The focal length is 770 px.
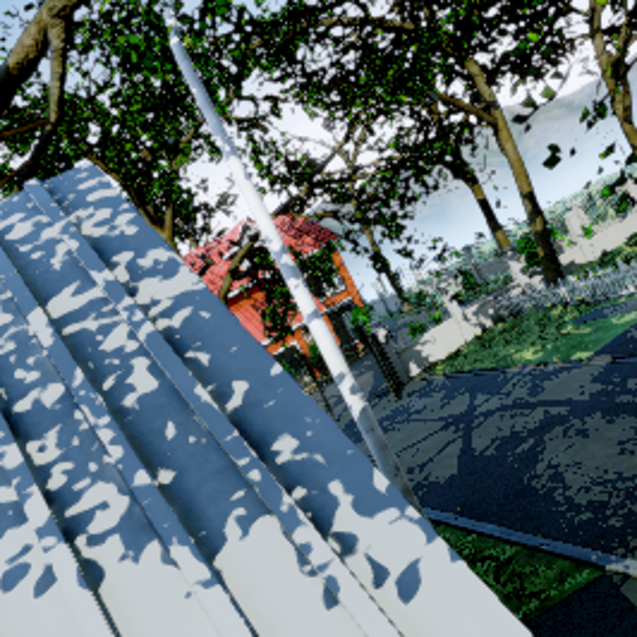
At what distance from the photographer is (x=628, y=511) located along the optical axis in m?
11.3

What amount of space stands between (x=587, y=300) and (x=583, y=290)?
36 centimetres

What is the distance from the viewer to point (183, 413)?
12.7 feet

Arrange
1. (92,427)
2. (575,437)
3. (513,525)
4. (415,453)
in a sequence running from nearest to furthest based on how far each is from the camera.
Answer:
(92,427)
(513,525)
(575,437)
(415,453)

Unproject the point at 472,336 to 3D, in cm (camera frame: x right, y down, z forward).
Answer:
(598, 85, 3049)

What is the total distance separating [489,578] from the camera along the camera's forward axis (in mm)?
11021

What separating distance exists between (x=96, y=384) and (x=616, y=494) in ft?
33.4

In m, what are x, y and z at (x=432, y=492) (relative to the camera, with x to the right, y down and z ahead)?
(2.39, 3.75, 16.11)

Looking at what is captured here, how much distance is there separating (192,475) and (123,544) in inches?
18.1

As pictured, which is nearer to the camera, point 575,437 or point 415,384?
point 575,437

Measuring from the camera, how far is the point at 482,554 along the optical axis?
1200 cm

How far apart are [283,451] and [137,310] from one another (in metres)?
1.36

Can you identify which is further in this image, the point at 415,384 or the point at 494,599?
the point at 415,384

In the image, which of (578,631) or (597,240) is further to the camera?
(597,240)

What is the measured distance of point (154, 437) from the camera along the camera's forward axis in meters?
3.77

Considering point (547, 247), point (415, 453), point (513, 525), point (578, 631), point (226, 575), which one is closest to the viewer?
point (226, 575)

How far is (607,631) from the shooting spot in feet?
28.4

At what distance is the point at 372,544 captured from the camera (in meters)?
3.22

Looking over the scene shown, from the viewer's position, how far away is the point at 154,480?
3.58 meters

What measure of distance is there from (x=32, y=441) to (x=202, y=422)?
0.89m

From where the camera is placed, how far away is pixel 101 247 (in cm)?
498

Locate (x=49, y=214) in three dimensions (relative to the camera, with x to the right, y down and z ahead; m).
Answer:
(-1.84, -0.68, 5.23)

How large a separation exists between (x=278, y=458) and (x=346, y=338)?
44.8 m
